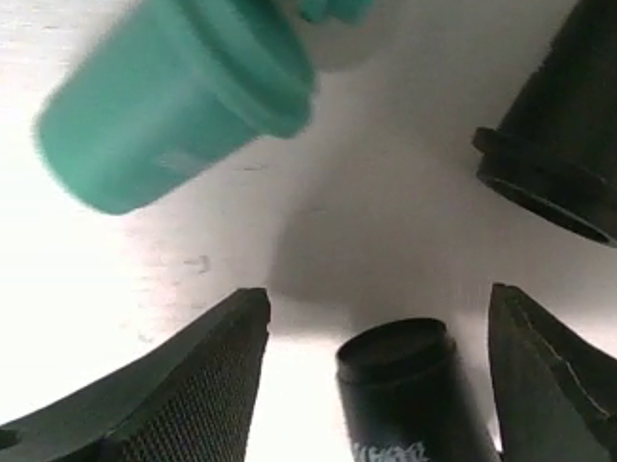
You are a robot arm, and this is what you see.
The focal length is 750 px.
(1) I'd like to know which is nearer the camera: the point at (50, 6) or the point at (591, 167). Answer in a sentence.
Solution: In the depth comparison of the point at (50, 6) and the point at (591, 167), the closer one is the point at (591, 167).
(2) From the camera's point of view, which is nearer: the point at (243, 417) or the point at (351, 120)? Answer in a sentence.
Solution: For the point at (243, 417) versus the point at (351, 120), closer to the camera is the point at (243, 417).
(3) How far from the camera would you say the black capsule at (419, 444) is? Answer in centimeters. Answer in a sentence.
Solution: The range from the camera to the black capsule at (419, 444) is 13.5 cm.
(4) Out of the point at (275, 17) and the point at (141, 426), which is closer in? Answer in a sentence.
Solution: Of the point at (275, 17) and the point at (141, 426), the shallower in depth is the point at (141, 426).
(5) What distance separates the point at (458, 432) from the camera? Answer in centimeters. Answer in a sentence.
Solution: The range from the camera to the point at (458, 432) is 13.8 cm.
